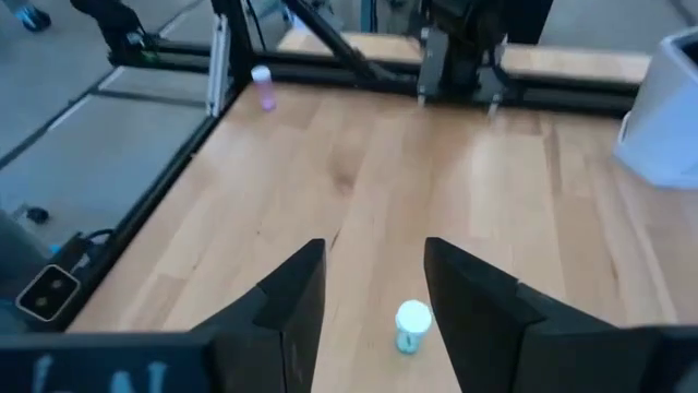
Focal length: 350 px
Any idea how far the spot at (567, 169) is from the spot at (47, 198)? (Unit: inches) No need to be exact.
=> 81 in
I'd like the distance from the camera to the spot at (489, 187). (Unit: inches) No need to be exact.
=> 17 in
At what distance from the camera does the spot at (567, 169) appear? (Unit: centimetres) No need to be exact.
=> 45 cm
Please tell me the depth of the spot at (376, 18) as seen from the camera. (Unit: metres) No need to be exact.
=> 1.90 m
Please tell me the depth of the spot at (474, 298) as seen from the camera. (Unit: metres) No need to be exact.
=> 0.08 m
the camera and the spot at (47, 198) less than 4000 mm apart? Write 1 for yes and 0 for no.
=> 1
